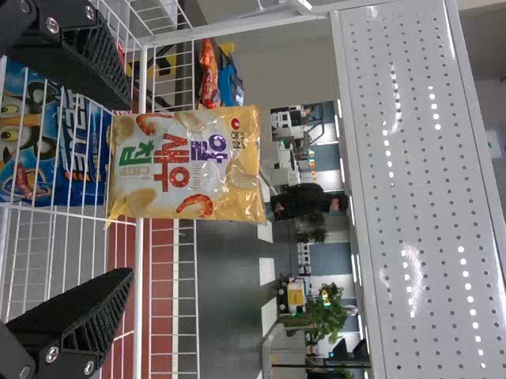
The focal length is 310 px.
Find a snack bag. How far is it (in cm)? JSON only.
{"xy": [186, 165], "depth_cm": 43.2}
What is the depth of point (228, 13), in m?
1.77
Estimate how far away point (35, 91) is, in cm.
44.4
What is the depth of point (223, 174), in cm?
44.4
